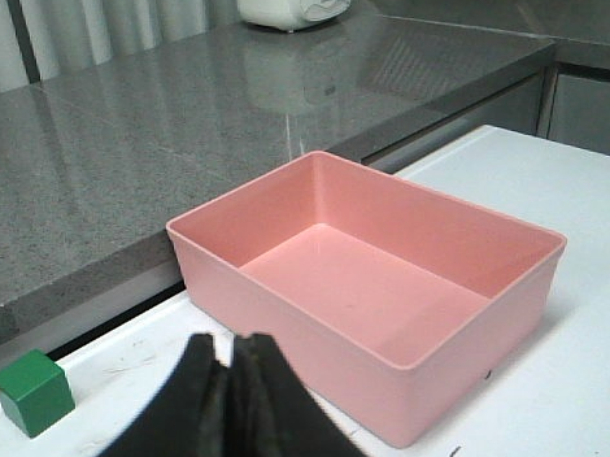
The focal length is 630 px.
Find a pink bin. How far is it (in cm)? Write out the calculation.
Pixel: (395, 288)
Endpoints: (252, 181), (501, 357)
Size in pixels = √((501 − 252)² + (357 − 181)²) = 305 px
Physical size ≈ 32.1 cm
Distance from the camera = focal length × physical size ÷ size in pixels = 630 × 32.1 ÷ 305 = 66.3 cm
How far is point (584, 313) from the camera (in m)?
0.638
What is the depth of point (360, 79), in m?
1.012
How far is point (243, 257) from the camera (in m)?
0.761
